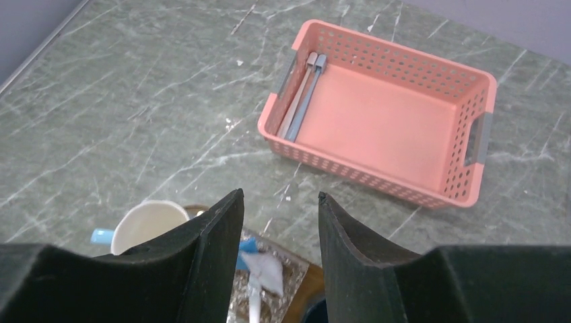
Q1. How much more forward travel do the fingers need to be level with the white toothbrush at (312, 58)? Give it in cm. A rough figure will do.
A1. 37 cm

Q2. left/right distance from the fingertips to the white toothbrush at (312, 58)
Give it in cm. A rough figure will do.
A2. Right 4 cm

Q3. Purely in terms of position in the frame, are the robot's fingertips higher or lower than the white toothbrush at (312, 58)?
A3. Lower

